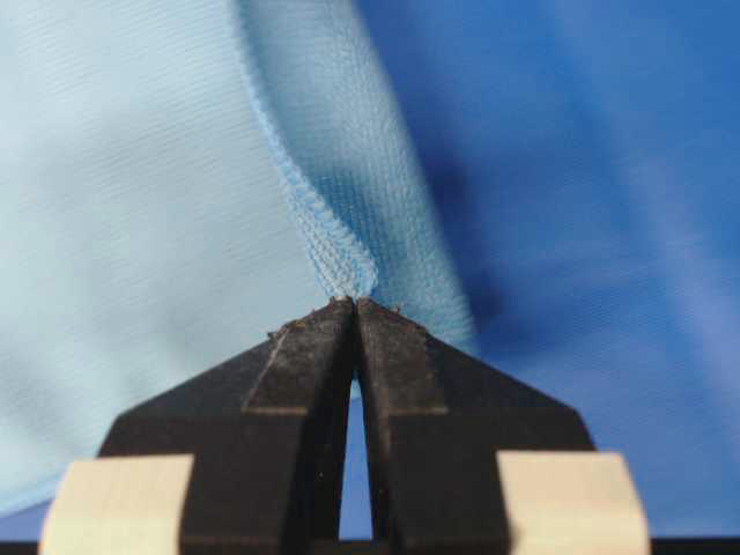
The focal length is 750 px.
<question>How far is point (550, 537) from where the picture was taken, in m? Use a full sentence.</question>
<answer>From the lens, point (550, 537) is about 0.068 meters away.</answer>
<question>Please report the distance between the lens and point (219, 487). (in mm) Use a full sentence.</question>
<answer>The distance from the camera to point (219, 487) is 72 millimeters.</answer>
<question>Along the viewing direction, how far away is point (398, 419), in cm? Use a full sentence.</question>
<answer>Measured from the camera, point (398, 419) is 8.3 centimeters away.</answer>
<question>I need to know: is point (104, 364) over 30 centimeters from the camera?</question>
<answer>no</answer>
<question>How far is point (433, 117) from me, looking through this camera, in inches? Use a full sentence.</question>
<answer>Point (433, 117) appears at a camera distance of 7.5 inches.</answer>
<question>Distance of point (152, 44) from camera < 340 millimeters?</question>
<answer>yes</answer>
